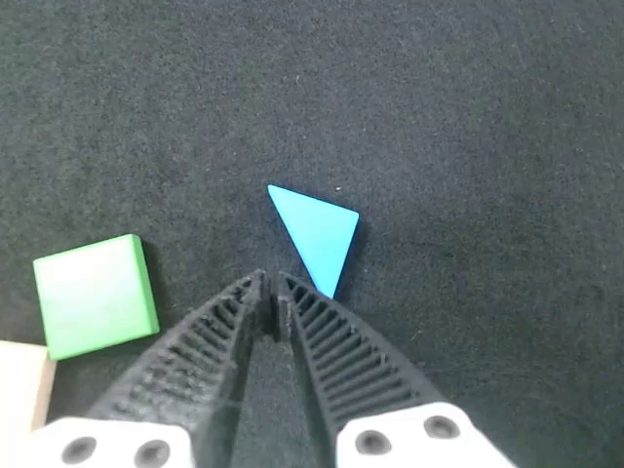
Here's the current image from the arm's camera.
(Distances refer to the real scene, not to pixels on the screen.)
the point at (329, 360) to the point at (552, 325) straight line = 10 cm
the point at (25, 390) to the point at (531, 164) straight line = 20 cm
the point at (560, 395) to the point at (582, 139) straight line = 9 cm
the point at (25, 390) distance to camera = 15 cm
